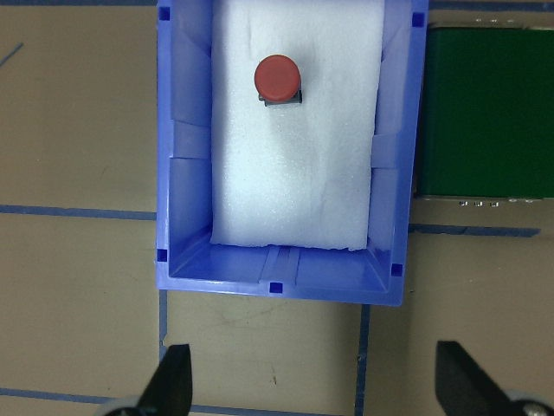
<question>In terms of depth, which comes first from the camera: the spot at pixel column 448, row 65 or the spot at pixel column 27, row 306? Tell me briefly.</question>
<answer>Going with the spot at pixel column 448, row 65.</answer>
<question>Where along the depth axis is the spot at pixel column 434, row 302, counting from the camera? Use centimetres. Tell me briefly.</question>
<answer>Estimated at 45.7 cm.</answer>
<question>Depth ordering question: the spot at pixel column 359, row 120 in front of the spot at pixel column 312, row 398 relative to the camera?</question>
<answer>yes</answer>
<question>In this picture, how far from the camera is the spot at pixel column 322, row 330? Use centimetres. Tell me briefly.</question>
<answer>That's 46.9 cm.</answer>
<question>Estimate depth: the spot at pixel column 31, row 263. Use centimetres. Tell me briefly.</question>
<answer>I'd say 48.3 cm.</answer>
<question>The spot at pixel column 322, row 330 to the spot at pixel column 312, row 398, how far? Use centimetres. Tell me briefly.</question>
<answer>8.6 cm</answer>
